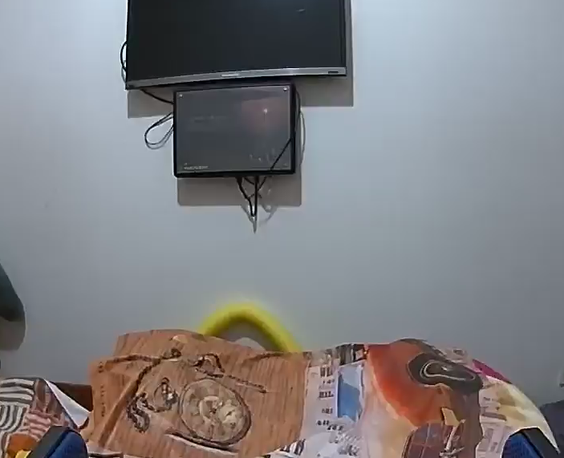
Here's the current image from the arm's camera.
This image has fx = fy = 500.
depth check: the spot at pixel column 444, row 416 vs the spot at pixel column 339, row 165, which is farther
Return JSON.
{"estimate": "spot at pixel column 339, row 165"}
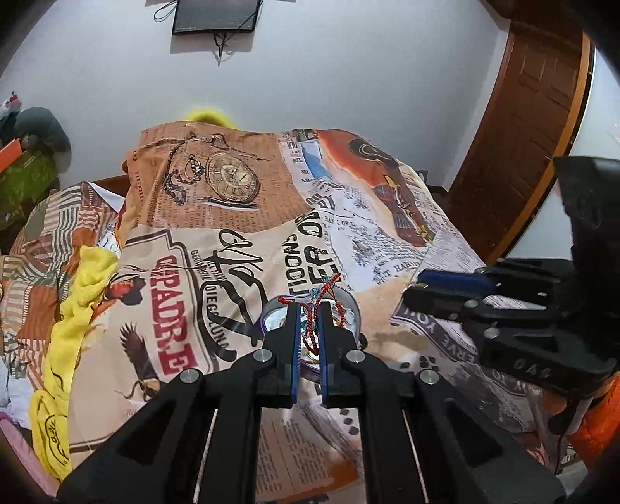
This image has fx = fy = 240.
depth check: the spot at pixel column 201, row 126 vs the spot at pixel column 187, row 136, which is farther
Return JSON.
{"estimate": "spot at pixel column 201, row 126"}
